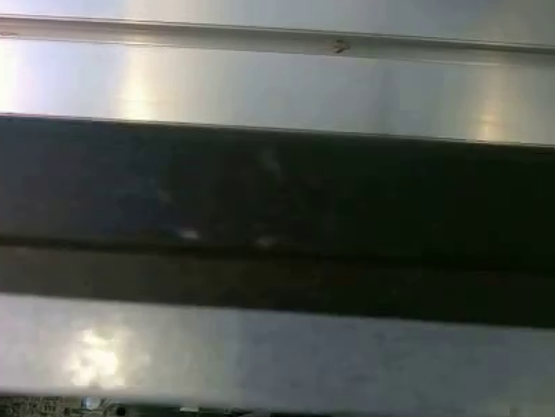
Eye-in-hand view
Going by depth from the camera, is the surface at (19, 103) the nearer one relative to the surface at (289, 383)? Return a boolean.
Answer: false
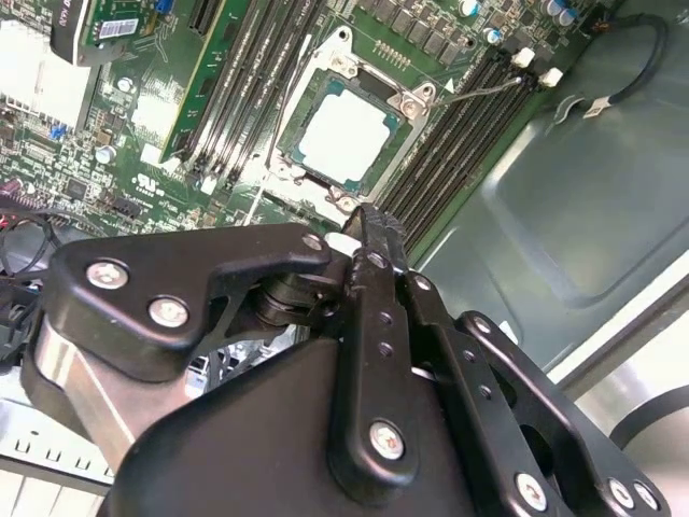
Going by depth from the camera, is the surface at (320, 56) the nearer one relative to the surface at (233, 279)? Return a boolean.
Answer: false
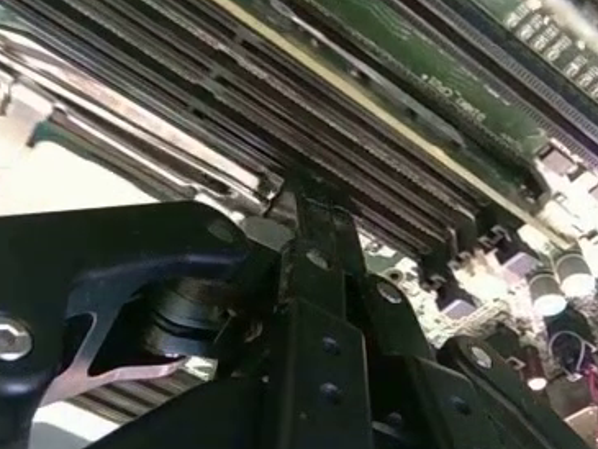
Going by depth from the camera, is the surface at (357, 263) the nearer one relative to the surface at (448, 197)? Return a boolean.
Answer: true
